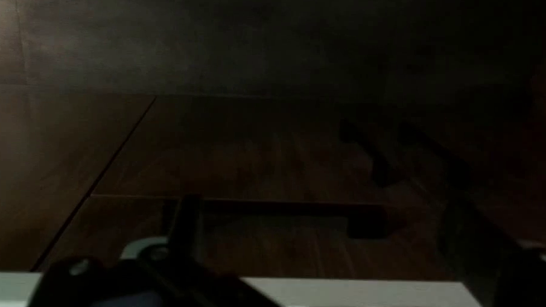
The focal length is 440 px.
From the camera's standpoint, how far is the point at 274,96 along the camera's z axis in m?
1.146

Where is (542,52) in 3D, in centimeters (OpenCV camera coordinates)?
(66.7, -25.2, 117.8)

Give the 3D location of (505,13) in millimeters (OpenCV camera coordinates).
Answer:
(563, -340, 1144)

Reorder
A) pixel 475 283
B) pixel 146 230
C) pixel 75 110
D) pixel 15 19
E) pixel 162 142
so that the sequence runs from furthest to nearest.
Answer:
pixel 15 19 → pixel 75 110 → pixel 162 142 → pixel 146 230 → pixel 475 283

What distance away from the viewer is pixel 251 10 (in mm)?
1082

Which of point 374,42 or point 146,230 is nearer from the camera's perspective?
point 146,230

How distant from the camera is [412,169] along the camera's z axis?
0.664 metres

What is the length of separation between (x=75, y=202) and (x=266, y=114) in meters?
0.518

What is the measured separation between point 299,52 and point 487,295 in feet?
3.371

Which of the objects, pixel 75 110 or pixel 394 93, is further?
pixel 394 93

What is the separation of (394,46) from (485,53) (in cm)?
23.2

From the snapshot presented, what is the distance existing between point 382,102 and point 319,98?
0.166 m

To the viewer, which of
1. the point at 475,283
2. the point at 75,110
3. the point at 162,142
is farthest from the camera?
the point at 75,110

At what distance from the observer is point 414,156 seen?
2.391 ft

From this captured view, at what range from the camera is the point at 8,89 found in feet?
3.387

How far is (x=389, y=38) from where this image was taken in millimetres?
1131

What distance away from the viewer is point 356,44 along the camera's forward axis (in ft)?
3.701

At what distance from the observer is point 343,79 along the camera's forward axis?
114.9 centimetres

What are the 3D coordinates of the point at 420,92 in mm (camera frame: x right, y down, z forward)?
(376, -156, 1179)

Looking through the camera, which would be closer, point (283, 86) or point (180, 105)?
point (180, 105)

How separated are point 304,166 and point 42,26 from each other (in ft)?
2.628

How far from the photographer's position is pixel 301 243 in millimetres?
427

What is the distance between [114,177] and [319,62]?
2.332 ft
